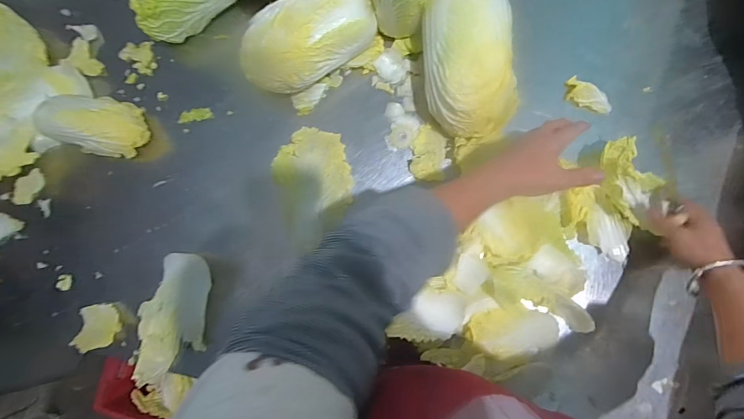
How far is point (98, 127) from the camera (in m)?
0.500
